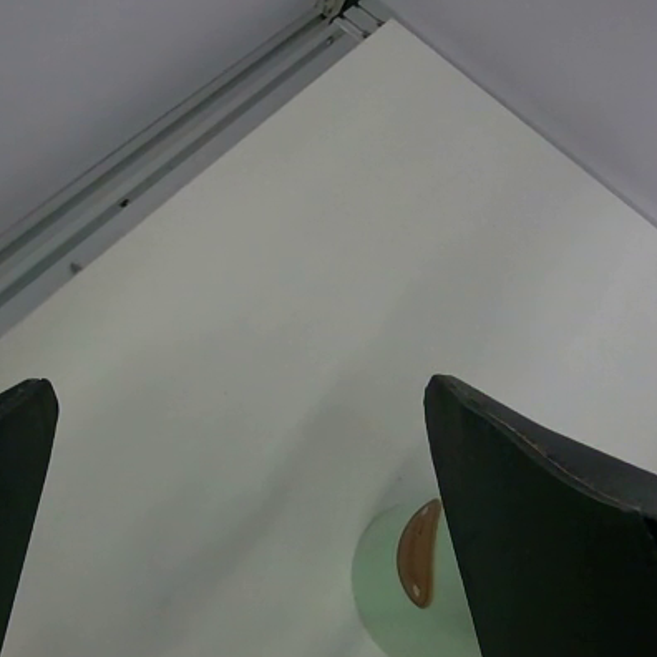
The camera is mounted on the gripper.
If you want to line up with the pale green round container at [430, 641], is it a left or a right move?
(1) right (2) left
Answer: 1
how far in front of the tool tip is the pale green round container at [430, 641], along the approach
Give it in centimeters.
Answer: 0.7 cm
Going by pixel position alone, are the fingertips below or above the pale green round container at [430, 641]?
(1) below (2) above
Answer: 2
